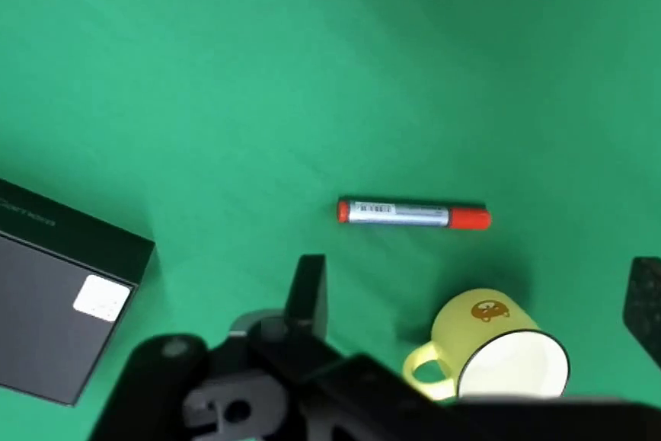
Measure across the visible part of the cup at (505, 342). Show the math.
Physical span ≈ 11.4 cm
Opposite edges: (420, 346), (557, 341)
Apparent span = √((557 - 420)² + (346 - 341)²) = 137 px
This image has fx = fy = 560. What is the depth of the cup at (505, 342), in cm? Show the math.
Depth = focal length · physical span / apparent span = 560 · 11.4 / 137 = 46.6 cm
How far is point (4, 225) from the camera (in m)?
0.338
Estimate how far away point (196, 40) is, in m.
0.382
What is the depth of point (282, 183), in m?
0.429
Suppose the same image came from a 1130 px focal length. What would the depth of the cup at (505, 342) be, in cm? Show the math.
Depth = focal length · physical span / apparent span = 1130 · 11.4 / 137 = 94.0 cm
